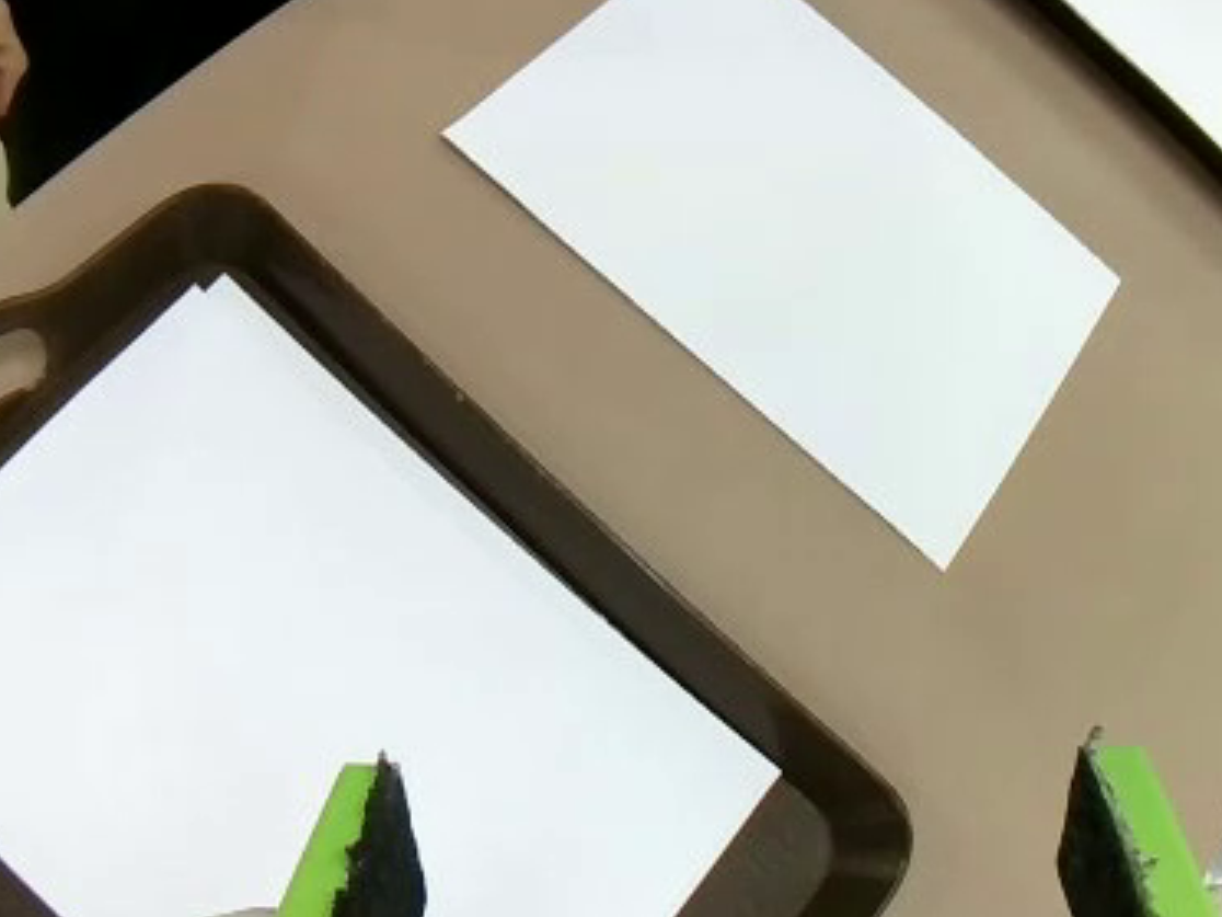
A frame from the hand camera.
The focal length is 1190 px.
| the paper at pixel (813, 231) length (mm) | 293 |
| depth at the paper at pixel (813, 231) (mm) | 554 |
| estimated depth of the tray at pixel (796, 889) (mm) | 438 |
